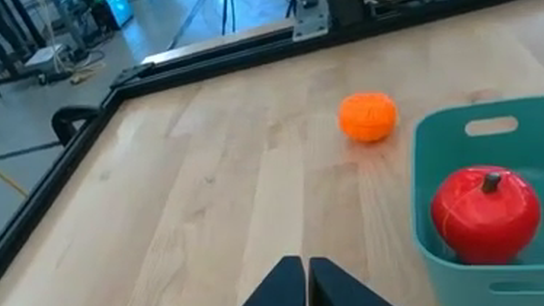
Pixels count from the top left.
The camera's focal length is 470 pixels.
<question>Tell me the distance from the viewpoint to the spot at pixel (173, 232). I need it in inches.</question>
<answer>16.1 inches</answer>
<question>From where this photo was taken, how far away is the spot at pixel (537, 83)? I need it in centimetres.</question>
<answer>43.3 centimetres</answer>
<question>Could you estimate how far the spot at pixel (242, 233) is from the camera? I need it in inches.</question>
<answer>15.0 inches</answer>
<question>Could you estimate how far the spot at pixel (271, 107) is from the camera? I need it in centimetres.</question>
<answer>55.2 centimetres</answer>
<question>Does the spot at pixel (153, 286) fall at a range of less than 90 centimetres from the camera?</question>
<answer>yes</answer>
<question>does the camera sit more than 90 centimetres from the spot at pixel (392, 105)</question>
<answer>no</answer>
